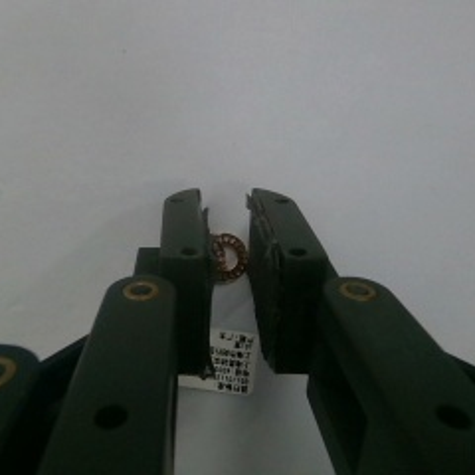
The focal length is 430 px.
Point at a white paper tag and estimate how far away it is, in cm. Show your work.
Pixel: (234, 345)
Edges: (215, 391), (223, 329)
Span in pixels = sqrt((223 - 215)**2 + (391 - 329)**2) = 63 px
Real span ~ 1.6 cm
Depth = focal length * real span / span in pixels = 430 * 1.6 / 63 = 10.9 cm
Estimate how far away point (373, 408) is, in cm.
5.7
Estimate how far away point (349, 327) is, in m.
0.066
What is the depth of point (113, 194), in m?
0.116
